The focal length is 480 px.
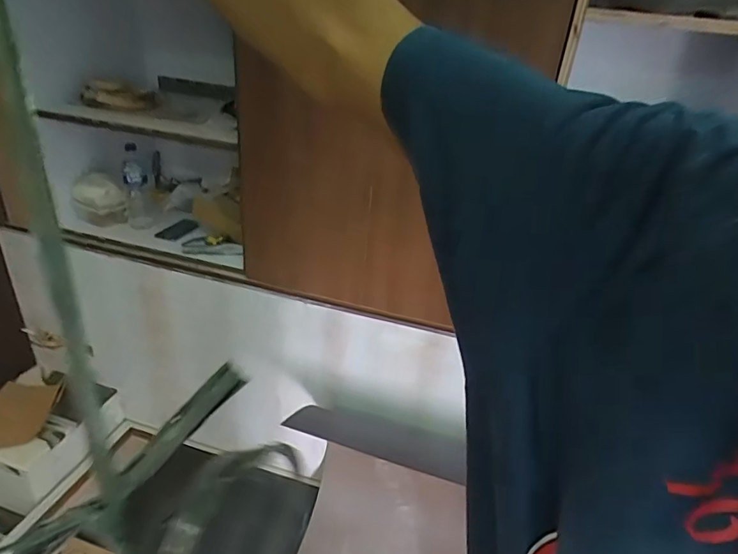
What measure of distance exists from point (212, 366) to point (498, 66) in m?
1.301

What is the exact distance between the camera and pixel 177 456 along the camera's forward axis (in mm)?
1463

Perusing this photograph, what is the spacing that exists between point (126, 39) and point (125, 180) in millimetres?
468

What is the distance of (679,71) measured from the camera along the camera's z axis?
0.923 meters

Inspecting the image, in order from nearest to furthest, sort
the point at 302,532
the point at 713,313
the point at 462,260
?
the point at 713,313
the point at 462,260
the point at 302,532

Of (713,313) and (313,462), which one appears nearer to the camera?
(713,313)

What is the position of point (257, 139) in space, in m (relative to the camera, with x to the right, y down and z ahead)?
(-0.240, -0.296, 1.037)

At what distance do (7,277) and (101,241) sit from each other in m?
0.521

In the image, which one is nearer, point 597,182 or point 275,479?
point 597,182

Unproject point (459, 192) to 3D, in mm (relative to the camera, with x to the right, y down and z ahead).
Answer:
(46, -44, 248)

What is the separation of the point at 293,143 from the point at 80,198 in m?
0.780

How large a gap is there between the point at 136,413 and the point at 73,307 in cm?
45.2

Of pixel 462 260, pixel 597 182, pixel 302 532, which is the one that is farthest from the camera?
pixel 302 532

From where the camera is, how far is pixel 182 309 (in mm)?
1282

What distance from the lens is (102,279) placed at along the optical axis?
1.459 meters

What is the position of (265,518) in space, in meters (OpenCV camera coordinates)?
(-0.308, 0.723, 1.442)

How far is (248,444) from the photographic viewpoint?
1473mm

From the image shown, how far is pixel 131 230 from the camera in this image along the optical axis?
1.394 m

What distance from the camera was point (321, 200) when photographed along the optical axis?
3.755 feet

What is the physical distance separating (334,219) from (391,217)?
146 mm

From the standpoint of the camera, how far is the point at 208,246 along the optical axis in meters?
1.362

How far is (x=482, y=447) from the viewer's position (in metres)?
0.255

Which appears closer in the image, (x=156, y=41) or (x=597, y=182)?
(x=597, y=182)
